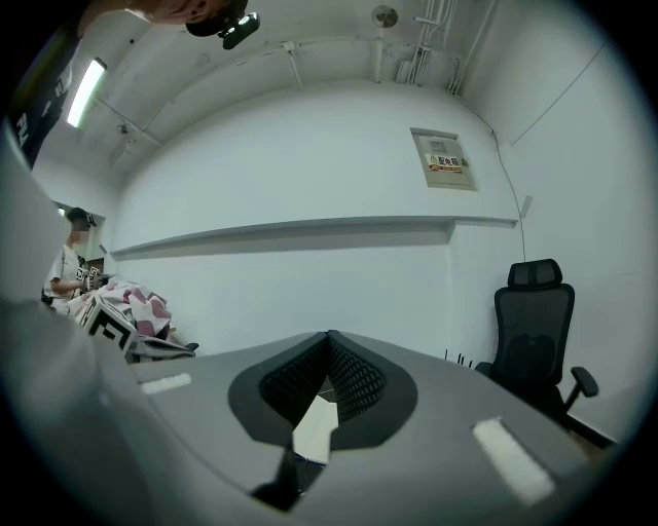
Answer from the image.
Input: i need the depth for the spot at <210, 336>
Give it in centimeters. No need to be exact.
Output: 103 cm
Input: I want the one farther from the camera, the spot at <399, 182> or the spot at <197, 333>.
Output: the spot at <197, 333>
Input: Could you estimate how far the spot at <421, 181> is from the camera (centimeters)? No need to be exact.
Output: 83 cm
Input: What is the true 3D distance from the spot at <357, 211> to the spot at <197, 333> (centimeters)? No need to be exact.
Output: 161 cm
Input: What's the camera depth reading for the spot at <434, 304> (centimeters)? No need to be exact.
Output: 90 cm
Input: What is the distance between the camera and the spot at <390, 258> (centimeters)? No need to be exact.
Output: 96 cm
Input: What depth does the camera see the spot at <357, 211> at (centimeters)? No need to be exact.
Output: 85 cm
